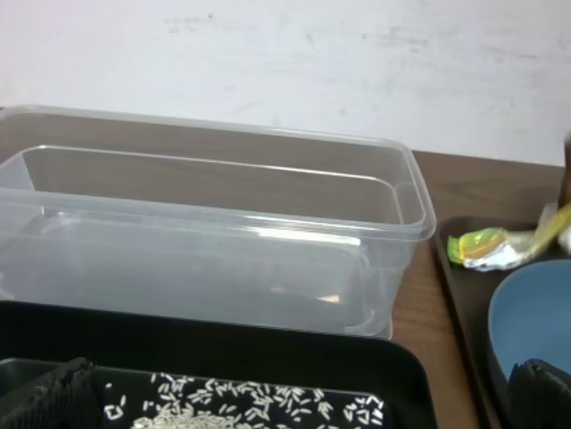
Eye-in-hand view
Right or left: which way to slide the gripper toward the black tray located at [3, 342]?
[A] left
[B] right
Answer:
[A]
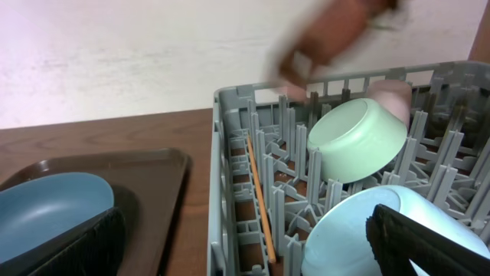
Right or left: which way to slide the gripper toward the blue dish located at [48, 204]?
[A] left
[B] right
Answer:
[A]
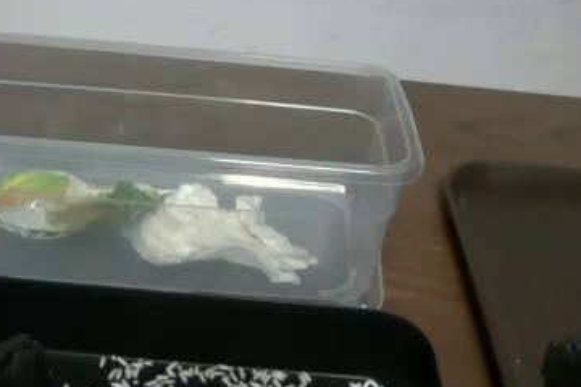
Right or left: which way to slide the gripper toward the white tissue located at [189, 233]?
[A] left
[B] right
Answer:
[A]
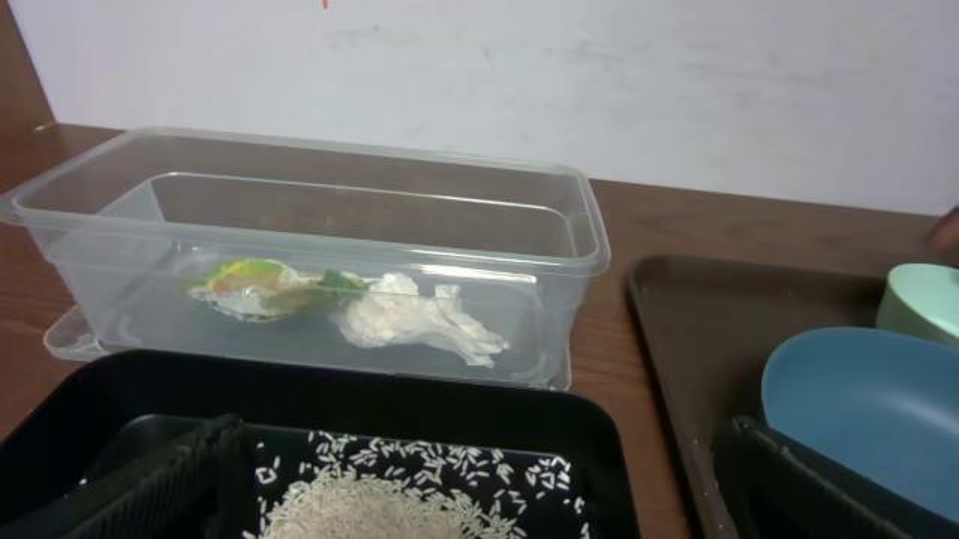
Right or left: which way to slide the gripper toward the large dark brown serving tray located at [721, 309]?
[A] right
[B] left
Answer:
[A]
